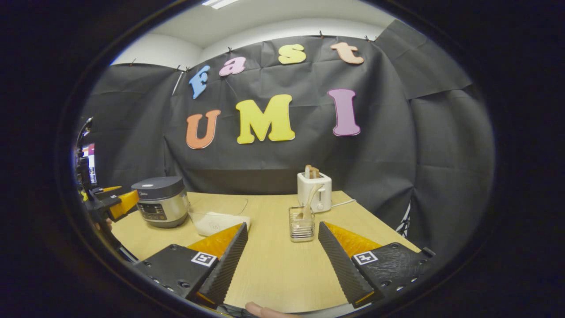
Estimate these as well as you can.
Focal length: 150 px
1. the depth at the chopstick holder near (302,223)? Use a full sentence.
Measured from the camera, the chopstick holder near (302,223) is 15.1in away.
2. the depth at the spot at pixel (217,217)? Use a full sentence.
Measured from the camera, the spot at pixel (217,217) is 15.0in away.
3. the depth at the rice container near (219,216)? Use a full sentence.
Measured from the camera, the rice container near (219,216) is 15.0in away.
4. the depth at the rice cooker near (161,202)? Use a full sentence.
Measured from the camera, the rice cooker near (161,202) is 14.6in away.
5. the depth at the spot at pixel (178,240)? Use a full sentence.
Measured from the camera, the spot at pixel (178,240) is 13.7in away.
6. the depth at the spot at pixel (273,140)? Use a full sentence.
Measured from the camera, the spot at pixel (273,140) is 30.6in away.
